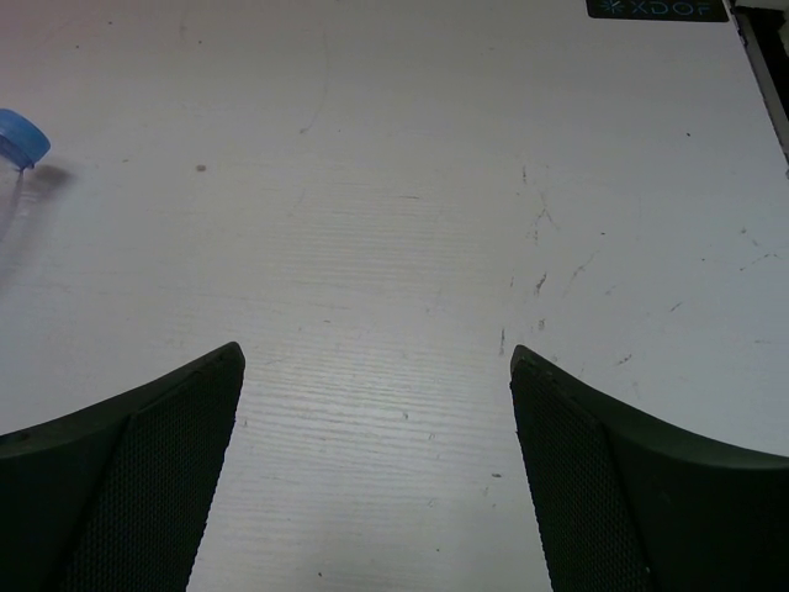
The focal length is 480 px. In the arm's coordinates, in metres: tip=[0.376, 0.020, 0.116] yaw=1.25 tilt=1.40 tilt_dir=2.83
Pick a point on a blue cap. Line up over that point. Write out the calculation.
Blue cap: at (22, 142)
Where the gripper would land: (389, 439)
Gap right in the image ~ -0.224 m
Gap up in the image ~ 0.166 m
Image right, in the arm's axes = (cos(yaw), sin(yaw)) = (cos(1.25), sin(1.25)) = (0.315, 0.949)
Image up, in the arm's axes = (-sin(yaw), cos(yaw)) = (-0.949, 0.315)
Move = gap right * image right + gap up * image up = -0.224 * (0.315, 0.949) + 0.166 * (-0.949, 0.315) = (-0.228, -0.160) m
New position = tip + move = (0.376, 0.020) + (-0.228, -0.160) = (0.148, -0.140) m
Length of the move = sqrt((-0.228)**2 + (-0.160)**2) = 0.279 m
Lined up already (within 0.02 m)? 0.279 >= 0.02, so no
